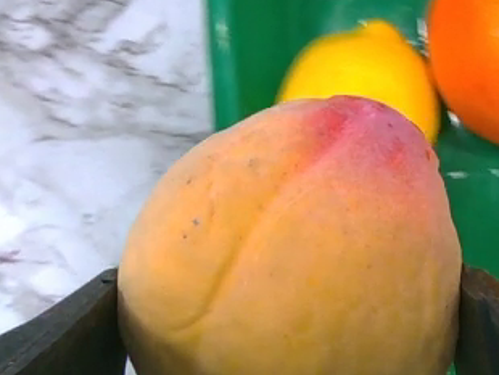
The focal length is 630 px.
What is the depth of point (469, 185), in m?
0.265
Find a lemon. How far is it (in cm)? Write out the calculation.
Pixel: (371, 61)
Opposite edges: (299, 52), (434, 88)
Size in the image = √((434 − 299)² + (88 − 52)²) = 140 px
Real size ≈ 5.0 cm
Depth = focal length × real size / size in the image = 630 × 5.0 / 140 = 22.5 cm
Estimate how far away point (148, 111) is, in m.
0.309
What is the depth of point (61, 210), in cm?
32.4
